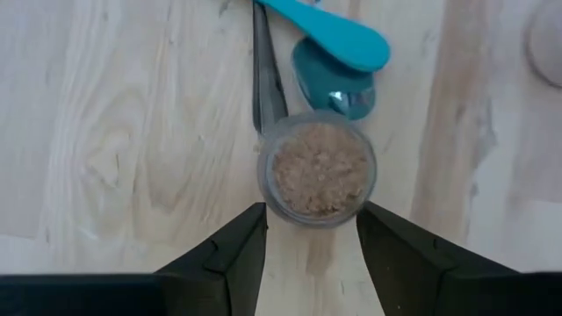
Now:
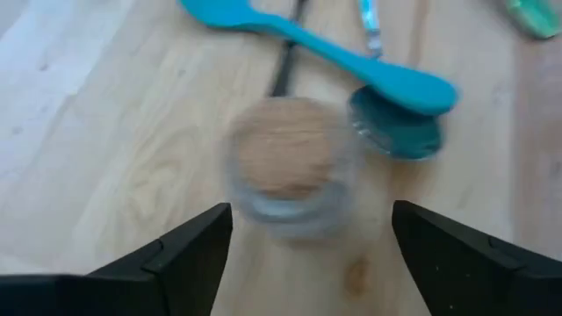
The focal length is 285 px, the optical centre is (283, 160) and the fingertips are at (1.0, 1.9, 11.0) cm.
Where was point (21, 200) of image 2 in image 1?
out of view
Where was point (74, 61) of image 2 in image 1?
out of view
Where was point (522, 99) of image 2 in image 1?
[445, 48]
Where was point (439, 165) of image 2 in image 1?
[370, 118]
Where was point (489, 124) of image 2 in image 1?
[415, 74]
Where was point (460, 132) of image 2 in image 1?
[390, 84]
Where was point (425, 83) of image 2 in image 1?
[365, 41]
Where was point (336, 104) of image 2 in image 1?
[283, 59]
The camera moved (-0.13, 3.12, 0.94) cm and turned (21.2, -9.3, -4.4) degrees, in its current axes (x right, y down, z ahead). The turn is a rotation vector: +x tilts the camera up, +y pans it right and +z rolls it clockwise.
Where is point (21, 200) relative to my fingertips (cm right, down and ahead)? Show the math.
Match in image 1: out of view, so can't triangulate
Estimated depth ~ 14.7 cm
Right of the camera ~ -13.7 cm
Down from the camera ~ 2.1 cm
From the fingertips = (right, down, depth) - fingertips = (-13.7, 2.1, 14.7) - (1.0, 1.9, 11.0) = (-14.7, 0.2, 3.7) cm
Between the fingers? no
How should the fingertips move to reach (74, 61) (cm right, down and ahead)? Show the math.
Match in image 1: out of view, so can't triangulate
Estimated depth ~ 18.0 cm
Right of the camera ~ -13.4 cm
Down from the camera ~ -6.3 cm
From the fingertips = (right, down, depth) - fingertips = (-13.4, -6.3, 18.0) - (1.0, 1.9, 11.0) = (-14.4, -8.2, 7.0) cm
Between the fingers? no
